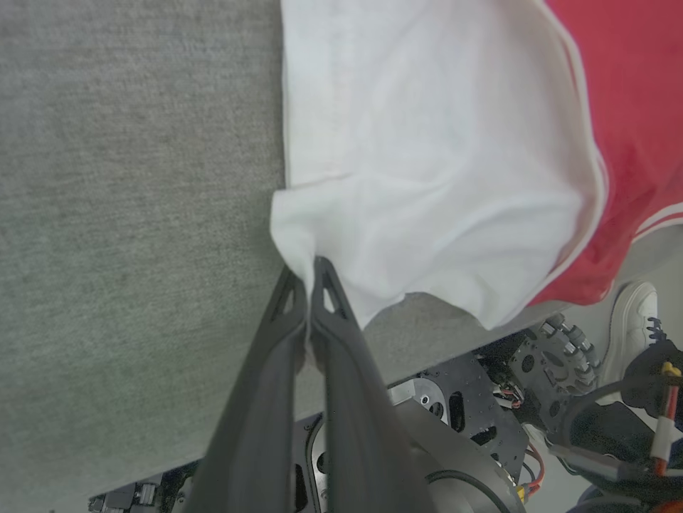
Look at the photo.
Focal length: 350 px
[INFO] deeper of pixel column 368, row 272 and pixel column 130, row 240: pixel column 368, row 272
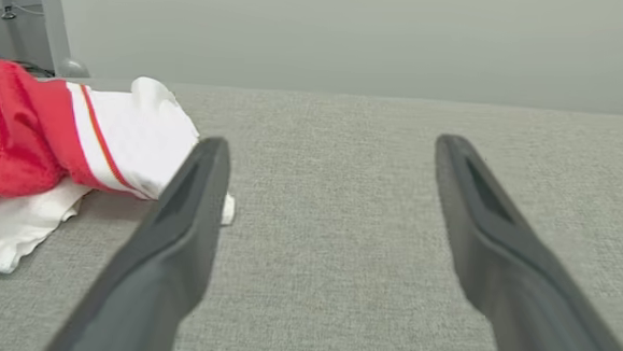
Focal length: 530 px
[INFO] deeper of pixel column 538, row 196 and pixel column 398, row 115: pixel column 398, row 115
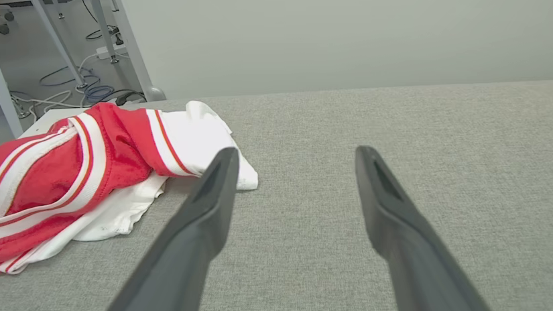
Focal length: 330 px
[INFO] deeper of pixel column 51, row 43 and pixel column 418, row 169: pixel column 51, row 43
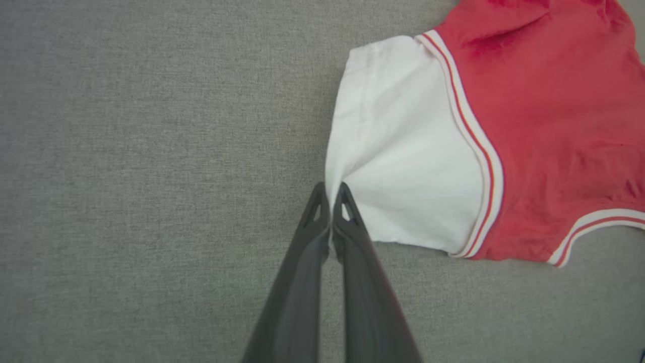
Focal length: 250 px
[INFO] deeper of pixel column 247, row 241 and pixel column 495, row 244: pixel column 495, row 244
